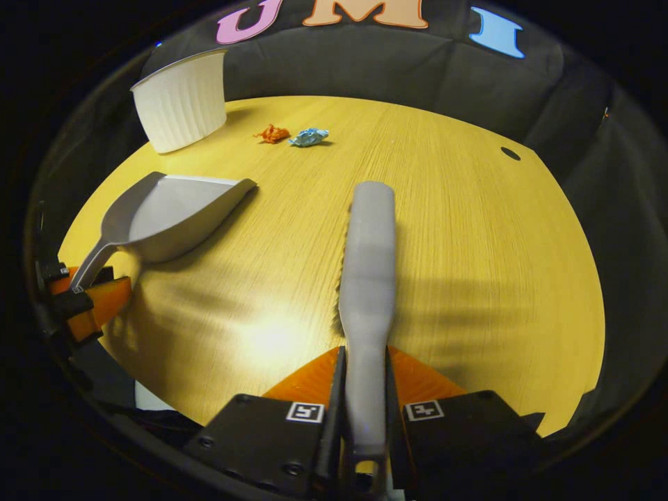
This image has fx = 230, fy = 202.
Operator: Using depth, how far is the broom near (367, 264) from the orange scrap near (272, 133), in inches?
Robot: 13 in
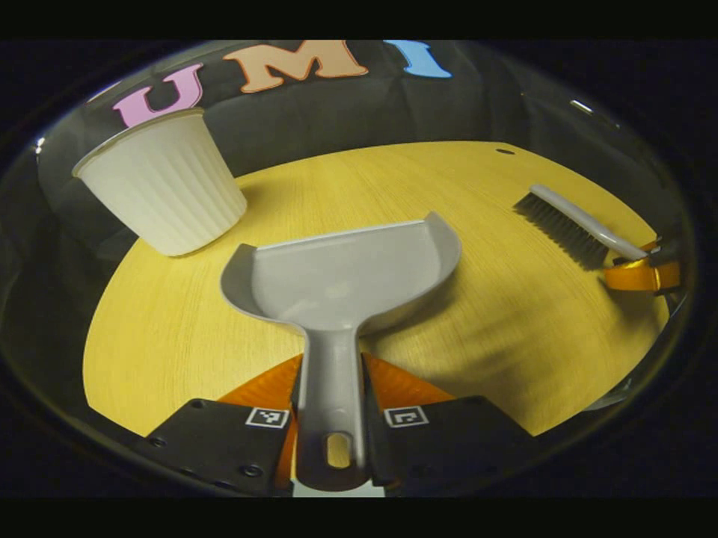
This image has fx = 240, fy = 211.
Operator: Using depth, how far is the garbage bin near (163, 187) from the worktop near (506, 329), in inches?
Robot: 14 in
